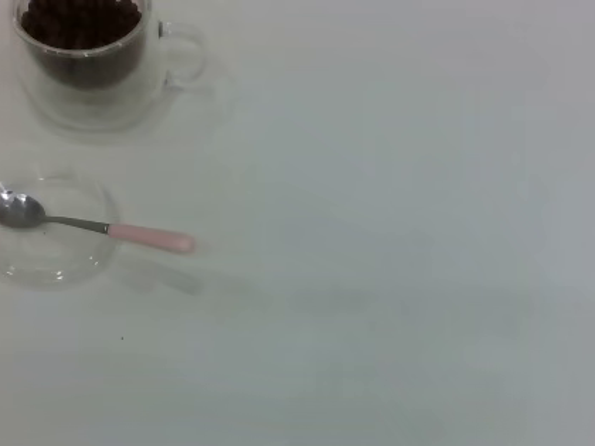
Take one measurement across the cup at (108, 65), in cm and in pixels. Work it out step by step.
Real size ≈ 13.4 cm
Endpoints: (14, 65), (204, 65)
Size in pixels = 204 − 14 = 190 px
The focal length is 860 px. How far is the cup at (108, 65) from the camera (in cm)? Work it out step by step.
Depth = focal length × real size / size in pixels = 860 × 13.4 / 190 = 60.7 cm
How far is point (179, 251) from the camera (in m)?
0.55
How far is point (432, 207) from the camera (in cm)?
57.7
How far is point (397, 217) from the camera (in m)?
0.57
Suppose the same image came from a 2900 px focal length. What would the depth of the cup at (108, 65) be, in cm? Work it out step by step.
Depth = focal length × real size / size in pixels = 2900 × 13.4 / 190 = 204.5 cm
